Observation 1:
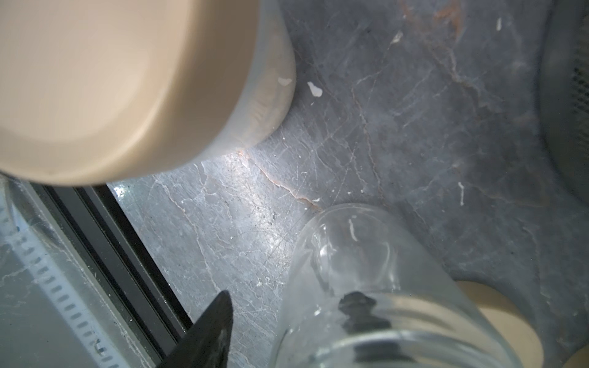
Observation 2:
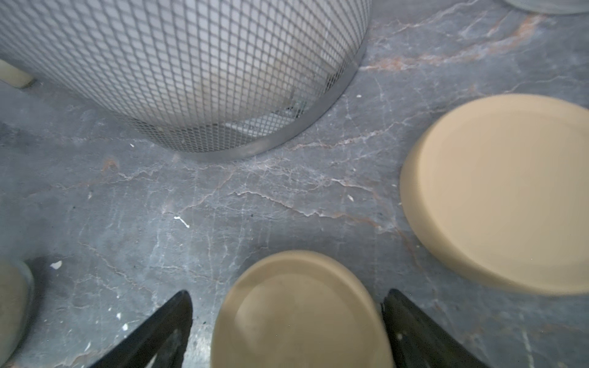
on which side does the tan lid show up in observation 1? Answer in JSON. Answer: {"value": "right"}
